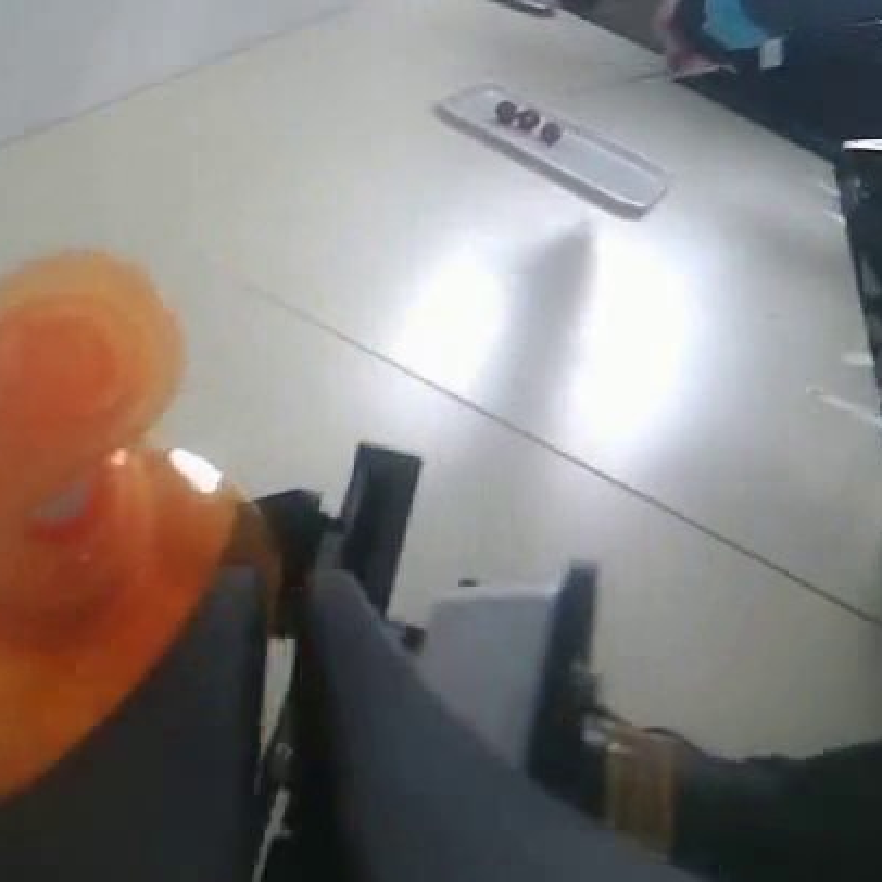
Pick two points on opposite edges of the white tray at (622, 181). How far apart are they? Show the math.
Actual size ≈ 24.3 cm
Edge pixels: (459, 94), (656, 199)
Size in the image = √((656 − 459)² + (199 − 94)²) = 223 px
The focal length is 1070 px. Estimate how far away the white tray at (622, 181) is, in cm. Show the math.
Depth = focal length × actual size / size in the image = 1070 × 24.3 / 223 = 116.6 cm
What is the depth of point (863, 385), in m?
0.883
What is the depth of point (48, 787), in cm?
7.0
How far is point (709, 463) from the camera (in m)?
0.698
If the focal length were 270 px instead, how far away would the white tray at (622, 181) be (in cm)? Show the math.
Depth = focal length × actual size / size in the image = 270 × 24.3 / 223 = 29.4 cm
